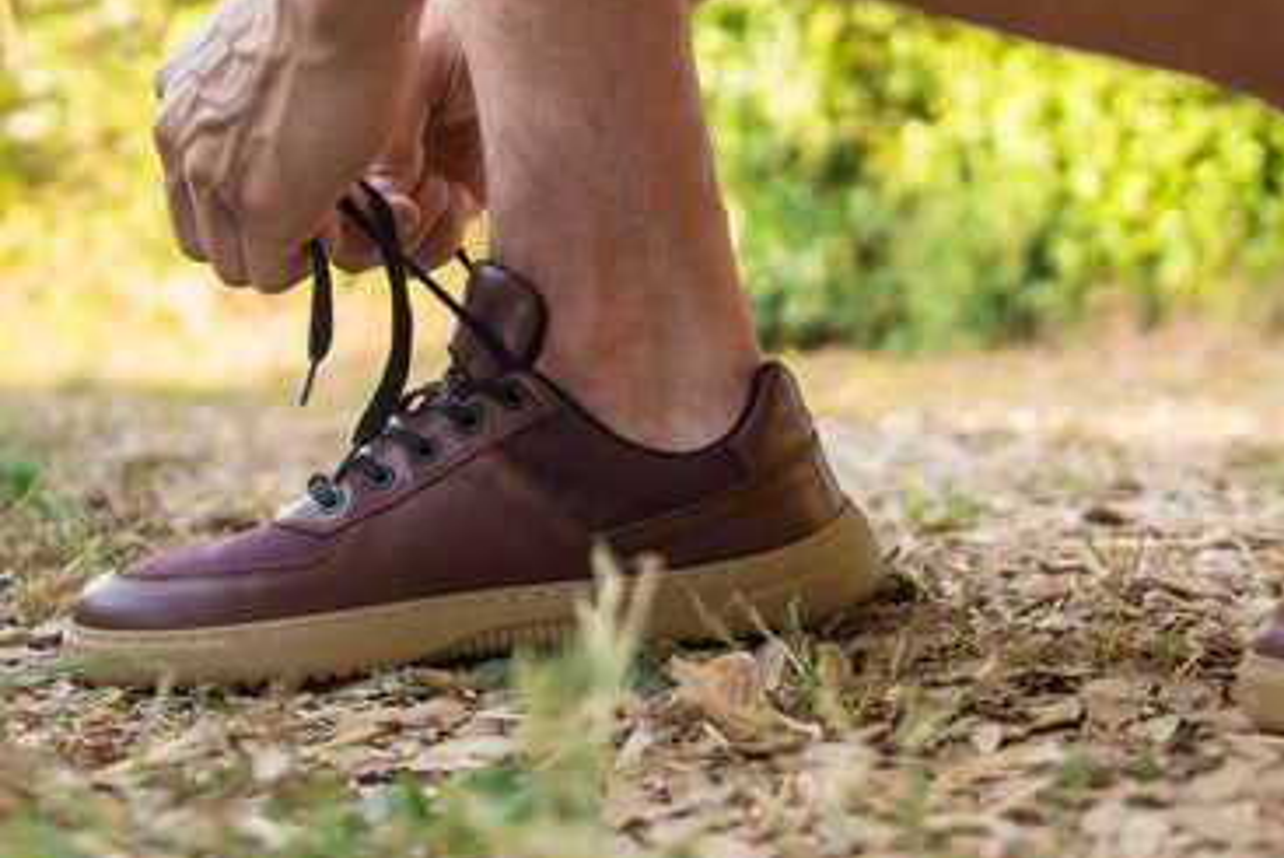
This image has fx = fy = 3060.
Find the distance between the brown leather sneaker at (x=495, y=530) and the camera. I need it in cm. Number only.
107
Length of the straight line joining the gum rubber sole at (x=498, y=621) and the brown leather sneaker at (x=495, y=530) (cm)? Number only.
3
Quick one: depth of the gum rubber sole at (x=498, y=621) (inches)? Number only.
42
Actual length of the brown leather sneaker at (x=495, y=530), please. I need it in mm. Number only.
270
